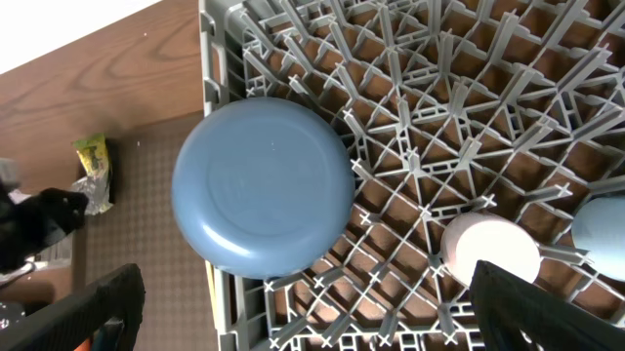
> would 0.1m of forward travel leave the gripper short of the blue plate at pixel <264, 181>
yep
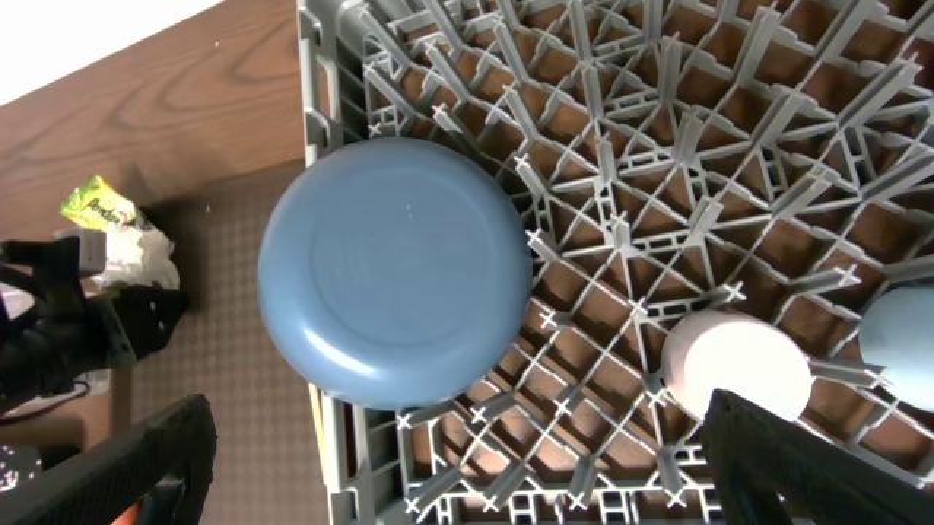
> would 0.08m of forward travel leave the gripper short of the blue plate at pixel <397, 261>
yep
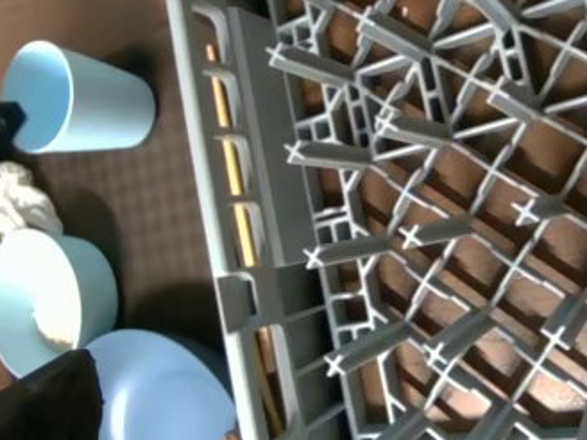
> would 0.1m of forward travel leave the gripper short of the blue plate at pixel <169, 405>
yep
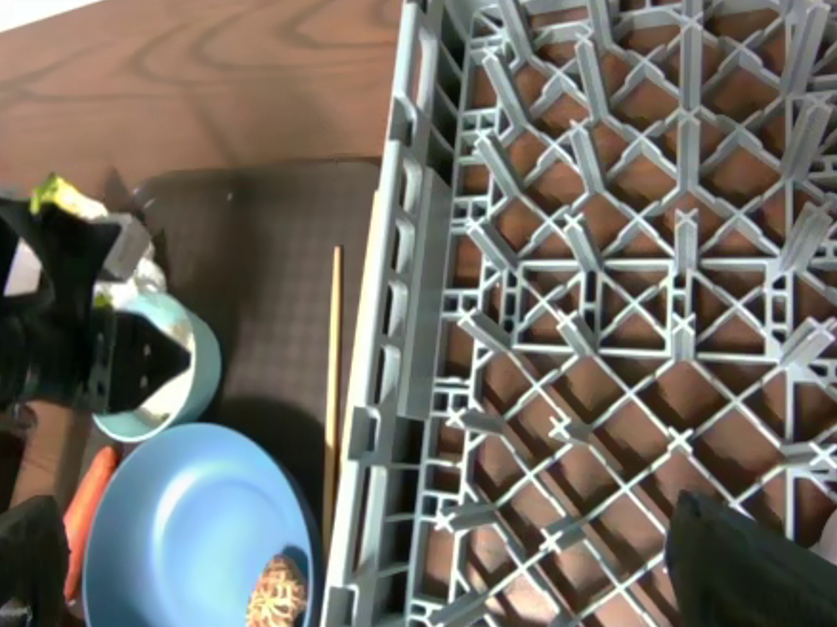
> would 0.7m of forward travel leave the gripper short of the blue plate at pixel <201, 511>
nope
